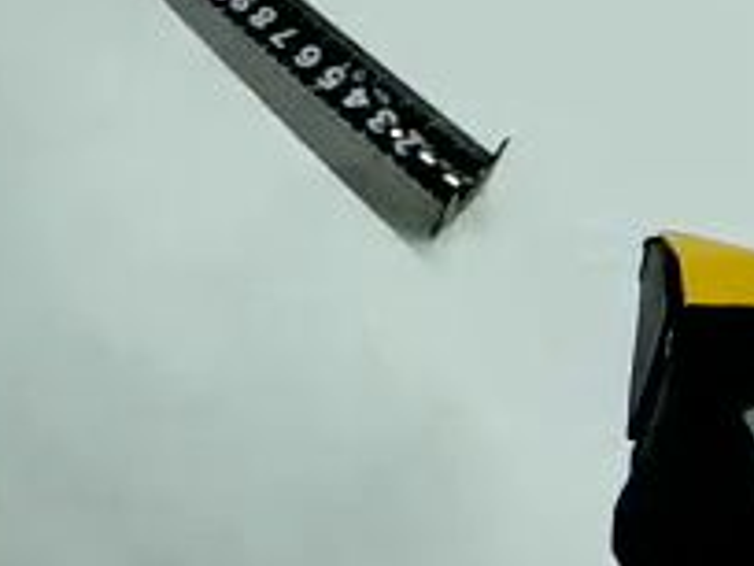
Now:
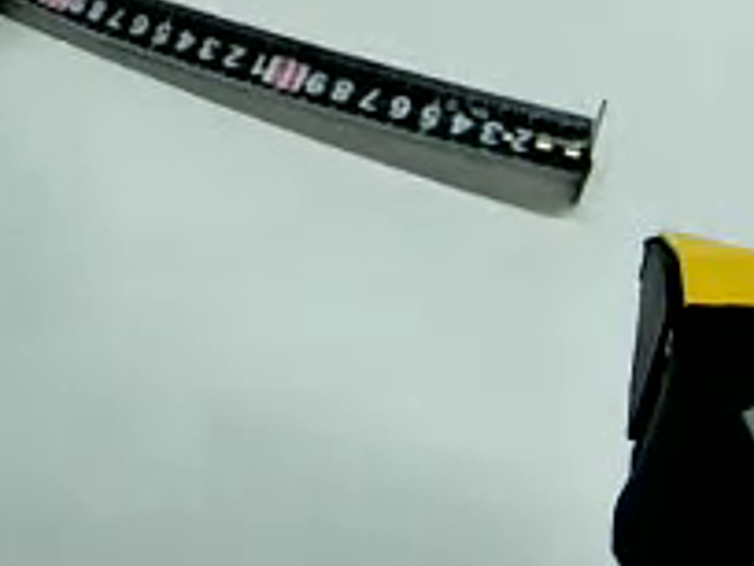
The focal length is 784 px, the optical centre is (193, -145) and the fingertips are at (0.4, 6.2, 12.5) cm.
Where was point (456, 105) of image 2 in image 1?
[363, 78]
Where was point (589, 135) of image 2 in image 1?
[480, 169]
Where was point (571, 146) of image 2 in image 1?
[453, 171]
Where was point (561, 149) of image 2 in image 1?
[442, 171]
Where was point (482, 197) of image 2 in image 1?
[348, 188]
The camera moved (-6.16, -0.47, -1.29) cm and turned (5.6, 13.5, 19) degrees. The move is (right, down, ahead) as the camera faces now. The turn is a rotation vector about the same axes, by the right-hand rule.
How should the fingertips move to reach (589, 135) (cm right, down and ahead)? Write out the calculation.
Same point in image 1: (480, 169)
Lens distortion: too large to triangulate
Depth by eye ≈ 20.1 cm
Right of the camera ≈ 11.8 cm
Down from the camera ≈ 8.3 cm
Offset = (right, down, depth) - fingertips = (11.8, 8.3, 20.1) - (0.4, 6.2, 12.5) = (11.4, 2.1, 7.6) cm
Would the fingertips close on that exact spot? no
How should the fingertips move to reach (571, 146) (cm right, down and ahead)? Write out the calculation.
Same point in image 1: (453, 171)
Lens distortion: too large to triangulate
Depth by eye ≈ 20.0 cm
Right of the camera ≈ 11.1 cm
Down from the camera ≈ 8.5 cm
Offset = (right, down, depth) - fingertips = (11.1, 8.5, 20.0) - (0.4, 6.2, 12.5) = (10.7, 2.3, 7.5) cm
Would the fingertips close on that exact spot? no
